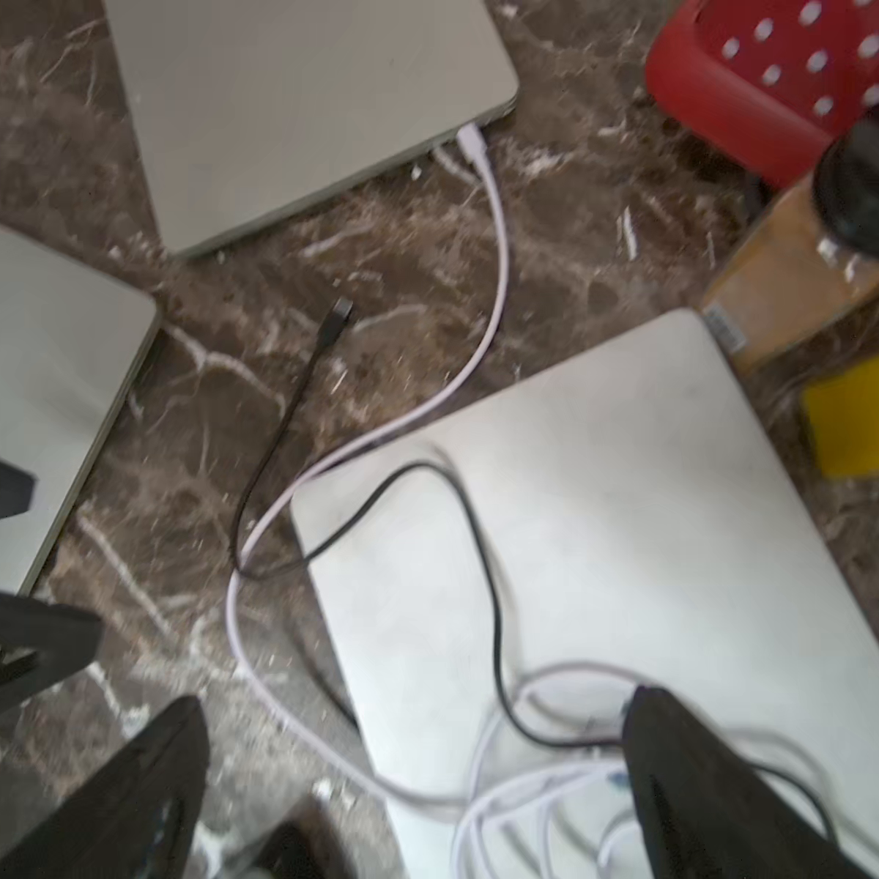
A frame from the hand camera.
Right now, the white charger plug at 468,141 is 0.26 metres from the gripper tips.
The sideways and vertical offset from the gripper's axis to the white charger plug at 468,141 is 0.02 metres to the right and 0.10 metres up.
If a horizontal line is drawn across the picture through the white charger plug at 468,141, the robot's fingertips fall below it.
